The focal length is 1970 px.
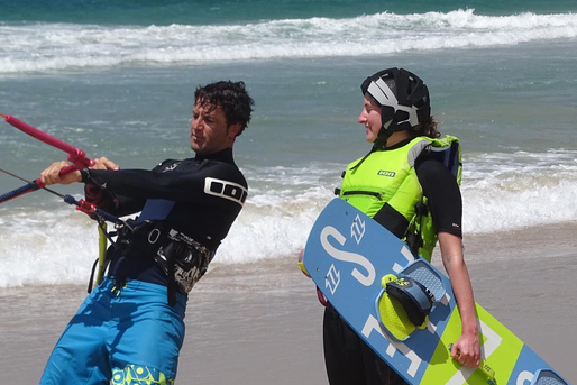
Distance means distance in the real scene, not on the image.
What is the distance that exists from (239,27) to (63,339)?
47.5m

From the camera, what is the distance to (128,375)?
5.79 meters

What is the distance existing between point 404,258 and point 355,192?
38 centimetres

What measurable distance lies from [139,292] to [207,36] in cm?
4283

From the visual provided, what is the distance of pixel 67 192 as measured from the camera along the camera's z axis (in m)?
16.2

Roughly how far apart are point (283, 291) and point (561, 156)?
789cm

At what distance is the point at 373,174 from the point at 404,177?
18 centimetres

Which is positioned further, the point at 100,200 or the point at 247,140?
the point at 247,140

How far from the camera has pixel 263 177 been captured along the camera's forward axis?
17.0m

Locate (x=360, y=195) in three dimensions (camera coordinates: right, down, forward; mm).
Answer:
(226, 10, 6135)

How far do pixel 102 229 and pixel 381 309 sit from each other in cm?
108

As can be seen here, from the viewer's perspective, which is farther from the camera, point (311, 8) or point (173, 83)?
point (311, 8)

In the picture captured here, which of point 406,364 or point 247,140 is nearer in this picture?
point 406,364

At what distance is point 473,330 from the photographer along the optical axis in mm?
5779

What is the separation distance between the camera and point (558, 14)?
64.7m

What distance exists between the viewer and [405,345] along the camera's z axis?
19.2ft

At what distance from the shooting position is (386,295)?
232 inches

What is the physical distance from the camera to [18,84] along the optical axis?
3083 cm

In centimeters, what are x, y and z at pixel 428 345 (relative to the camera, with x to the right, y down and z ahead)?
(42, 45, 588)

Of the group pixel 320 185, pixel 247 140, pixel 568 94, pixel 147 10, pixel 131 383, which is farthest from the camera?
pixel 147 10

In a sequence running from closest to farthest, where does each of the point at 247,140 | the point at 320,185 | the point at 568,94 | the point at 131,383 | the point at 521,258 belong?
the point at 131,383 → the point at 521,258 → the point at 320,185 → the point at 247,140 → the point at 568,94

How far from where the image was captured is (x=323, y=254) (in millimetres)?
6233

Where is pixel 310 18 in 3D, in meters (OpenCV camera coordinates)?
(0.70, -5.57, 62.92)
